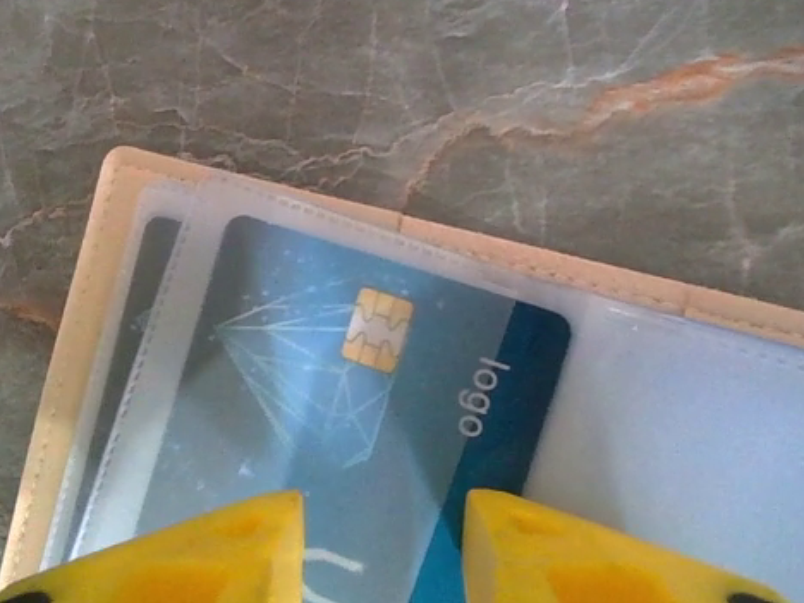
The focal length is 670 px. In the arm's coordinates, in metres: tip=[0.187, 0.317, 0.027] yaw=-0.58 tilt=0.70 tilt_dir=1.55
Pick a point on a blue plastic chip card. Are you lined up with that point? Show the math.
Blue plastic chip card: at (361, 365)
Where the gripper would land, going straight down: (395, 519)
Gap right in the image ≈ -0.005 m
Gap up in the image ≈ 0.022 m
Image right, in the arm's axes = (cos(yaw), sin(yaw)) = (cos(-0.58), sin(-0.58)) = (0.836, -0.548)
Image up, in the arm's axes = (-sin(yaw), cos(yaw)) = (0.548, 0.836)
Move = gap right × image right + gap up × image up = -0.005 × (0.836, -0.548) + 0.022 × (0.548, 0.836) = (0.008, 0.021) m
New position = tip + move = (0.187, 0.317) + (0.008, 0.021) = (0.195, 0.338) m
Length of the move = √(0.008² + 0.021²) = 0.022 m
Lined up (within 0.02 m)? 0.022 ≥ 0.02, so no
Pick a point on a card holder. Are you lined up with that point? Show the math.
Card holder: at (722, 399)
Where the gripper would land, going straight down: (395, 519)
Gap right in the image ≈ 0.043 m
Gap up in the image ≈ 0.017 m
Image right, in the arm's axes = (cos(yaw), sin(yaw)) = (cos(-0.58), sin(-0.58)) = (0.836, -0.548)
Image up, in the arm's axes = (-sin(yaw), cos(yaw)) = (0.548, 0.836)
Move = gap right × image right + gap up × image up = 0.043 × (0.836, -0.548) + 0.017 × (0.548, 0.836) = (0.045, -0.009) m
New position = tip + move = (0.187, 0.317) + (0.045, -0.009) = (0.232, 0.308) m
Length of the move = √(0.045² + (-0.009)²) = 0.046 m
Lined up (within 0.02 m)? 0.046 ≥ 0.02, so no
